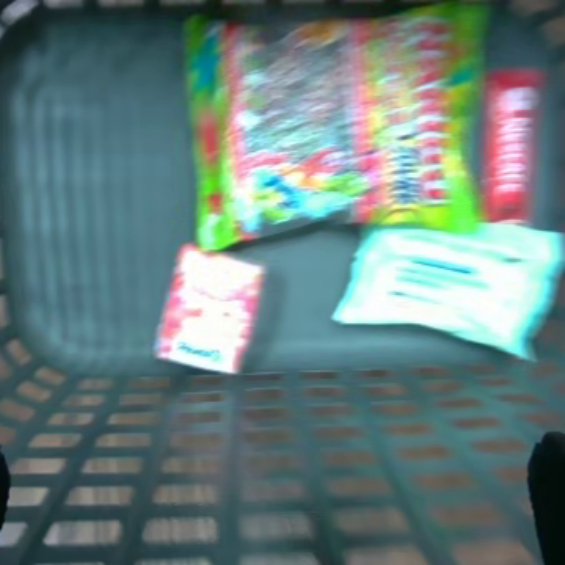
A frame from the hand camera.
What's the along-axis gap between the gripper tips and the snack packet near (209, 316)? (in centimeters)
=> Approximately 20.0 cm
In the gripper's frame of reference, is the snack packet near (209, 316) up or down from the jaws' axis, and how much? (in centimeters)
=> Down 8.2 cm
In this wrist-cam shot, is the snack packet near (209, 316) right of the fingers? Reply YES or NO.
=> NO
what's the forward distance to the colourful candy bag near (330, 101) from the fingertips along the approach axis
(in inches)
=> Approximately 9.6 in
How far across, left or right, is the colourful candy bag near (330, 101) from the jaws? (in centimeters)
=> Right 3.5 cm
